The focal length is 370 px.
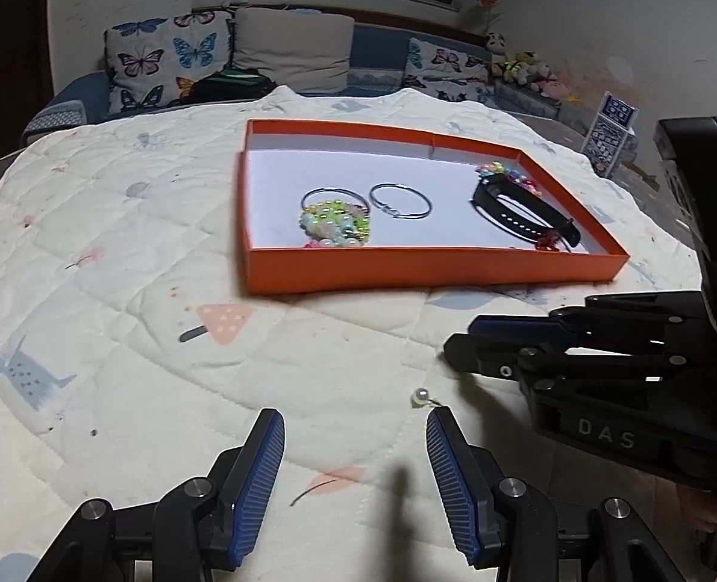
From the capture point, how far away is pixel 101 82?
3.780 ft

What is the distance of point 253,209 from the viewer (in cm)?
24.4

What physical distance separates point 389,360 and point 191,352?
94mm

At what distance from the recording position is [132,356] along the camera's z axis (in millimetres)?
151

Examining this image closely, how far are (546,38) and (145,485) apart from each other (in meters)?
2.756

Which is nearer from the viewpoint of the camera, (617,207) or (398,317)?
(398,317)

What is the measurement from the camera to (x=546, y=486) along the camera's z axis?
0.449ft

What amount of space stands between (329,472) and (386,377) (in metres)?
0.053

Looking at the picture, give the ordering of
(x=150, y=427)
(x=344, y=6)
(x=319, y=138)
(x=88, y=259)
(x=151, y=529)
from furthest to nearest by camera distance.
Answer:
1. (x=344, y=6)
2. (x=319, y=138)
3. (x=88, y=259)
4. (x=150, y=427)
5. (x=151, y=529)

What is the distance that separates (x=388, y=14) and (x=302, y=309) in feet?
8.686

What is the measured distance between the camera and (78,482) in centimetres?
10.3

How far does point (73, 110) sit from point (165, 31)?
25.70 inches

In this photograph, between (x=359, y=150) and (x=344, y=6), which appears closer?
(x=359, y=150)

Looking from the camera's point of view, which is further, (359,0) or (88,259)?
(359,0)

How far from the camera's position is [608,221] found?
0.348m

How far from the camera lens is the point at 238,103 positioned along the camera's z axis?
432mm

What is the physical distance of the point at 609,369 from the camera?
106 millimetres

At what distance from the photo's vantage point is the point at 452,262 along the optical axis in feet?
0.673

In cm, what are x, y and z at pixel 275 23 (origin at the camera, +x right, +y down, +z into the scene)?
(-39.4, -130.9, 141.7)

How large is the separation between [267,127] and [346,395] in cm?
25.3

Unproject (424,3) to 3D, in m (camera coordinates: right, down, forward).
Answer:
(0.519, -2.283, 2.239)

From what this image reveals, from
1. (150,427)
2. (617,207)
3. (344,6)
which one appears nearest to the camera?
(150,427)

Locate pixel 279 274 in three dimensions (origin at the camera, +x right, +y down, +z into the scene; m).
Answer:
(-0.039, -0.009, 0.182)
